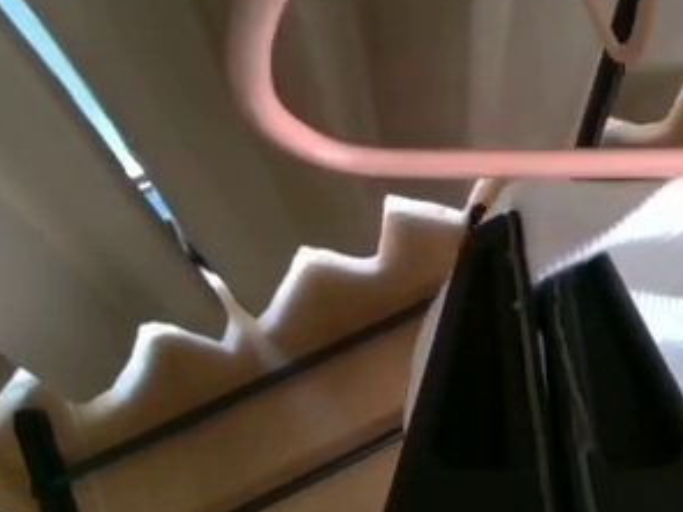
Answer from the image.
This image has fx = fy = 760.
For my depth test, please say which of the spot at pixel column 19, row 47 and the spot at pixel column 5, row 450 is the farther object.
spot at pixel column 5, row 450
From this vantage point, how far off is the spot at pixel column 114, row 61, in m?
0.704
Now find how far the spot at pixel column 341, row 448 is from the spot at pixel column 5, row 450. I need it in m.
0.482
